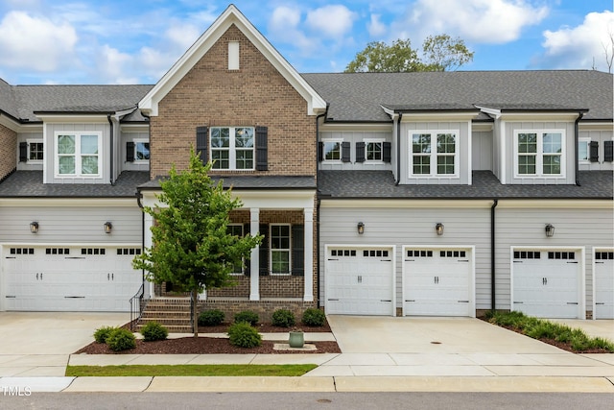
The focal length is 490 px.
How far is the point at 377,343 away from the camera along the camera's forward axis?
1340cm

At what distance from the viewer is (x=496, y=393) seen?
31.0 feet

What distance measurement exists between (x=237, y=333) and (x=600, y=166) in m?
15.9

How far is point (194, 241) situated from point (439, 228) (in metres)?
9.24

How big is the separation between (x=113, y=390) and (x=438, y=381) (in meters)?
6.34

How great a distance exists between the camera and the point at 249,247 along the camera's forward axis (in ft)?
43.6

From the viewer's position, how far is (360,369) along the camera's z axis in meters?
10.7

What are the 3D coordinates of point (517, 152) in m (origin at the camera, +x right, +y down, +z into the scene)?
(7.97, -2.00, 18.70)

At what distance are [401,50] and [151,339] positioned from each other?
98.9 feet

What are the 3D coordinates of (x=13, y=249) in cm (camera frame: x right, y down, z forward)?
(-1102, 166, 1859)

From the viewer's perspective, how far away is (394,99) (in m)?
21.6

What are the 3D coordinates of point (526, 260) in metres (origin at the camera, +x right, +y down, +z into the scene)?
(8.00, 2.03, 18.03)

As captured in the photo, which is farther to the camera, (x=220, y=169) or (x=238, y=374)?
(x=220, y=169)

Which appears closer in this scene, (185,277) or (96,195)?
(185,277)

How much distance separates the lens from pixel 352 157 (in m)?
19.9

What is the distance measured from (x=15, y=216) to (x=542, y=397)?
1812 centimetres

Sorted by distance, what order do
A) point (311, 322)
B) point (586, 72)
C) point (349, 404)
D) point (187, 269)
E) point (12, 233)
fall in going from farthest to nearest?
point (586, 72) > point (12, 233) > point (311, 322) > point (187, 269) > point (349, 404)

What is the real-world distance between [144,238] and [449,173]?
1133 cm

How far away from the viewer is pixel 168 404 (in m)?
8.51

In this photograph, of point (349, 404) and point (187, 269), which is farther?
point (187, 269)

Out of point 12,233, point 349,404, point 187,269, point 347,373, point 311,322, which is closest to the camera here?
point 349,404

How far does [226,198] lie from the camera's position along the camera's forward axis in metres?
13.4

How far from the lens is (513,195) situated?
58.3 feet
